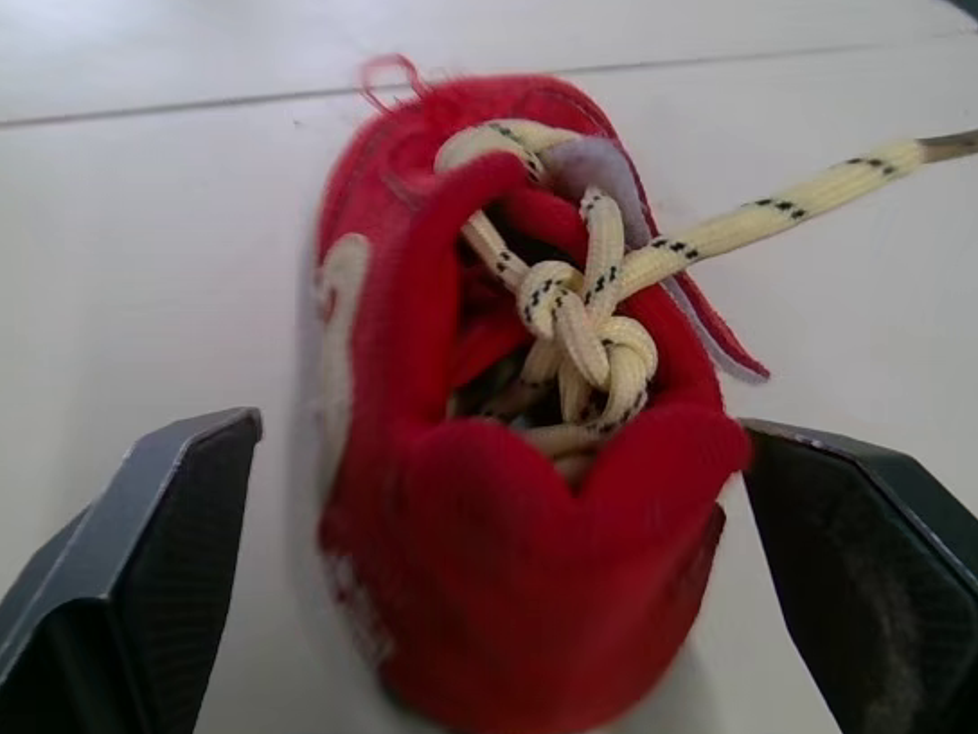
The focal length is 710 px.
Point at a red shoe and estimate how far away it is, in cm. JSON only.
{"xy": [520, 556], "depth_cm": 7.2}
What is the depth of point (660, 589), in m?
0.082
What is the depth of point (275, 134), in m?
0.182
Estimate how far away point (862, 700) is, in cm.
7.2
